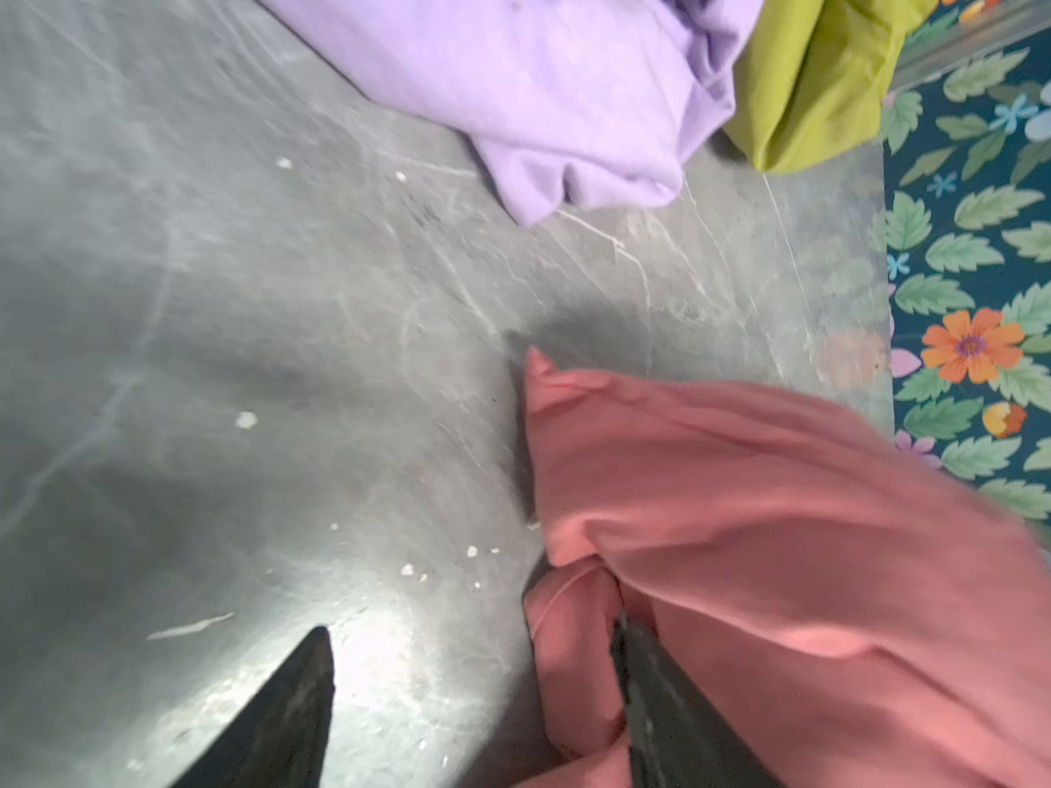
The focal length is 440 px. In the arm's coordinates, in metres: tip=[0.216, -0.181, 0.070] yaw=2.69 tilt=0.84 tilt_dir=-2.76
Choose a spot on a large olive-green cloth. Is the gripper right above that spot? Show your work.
Large olive-green cloth: at (816, 64)
Spot straight below the gripper: (368, 585)
Offset right in the picture ≈ 0.205 m
Offset up in the picture ≈ 0.230 m
Picture right, in the arm's axes = (cos(yaw), sin(yaw)) = (cos(2.69), sin(2.69)) = (-0.900, 0.436)
Picture up, in the arm's axes = (-sin(yaw), cos(yaw)) = (-0.436, -0.900)
Move = offset right × picture right + offset up × picture up = 0.205 × (-0.900, 0.436) + 0.230 × (-0.436, -0.900) = (-0.285, -0.118) m
Target = tip + move = (0.216, -0.181) + (-0.285, -0.118) = (-0.069, -0.299) m
Length of the move = √((-0.285)² + (-0.118)²) = 0.308 m
Lined up (within 0.02 m)? 0.308 ≥ 0.02, so no
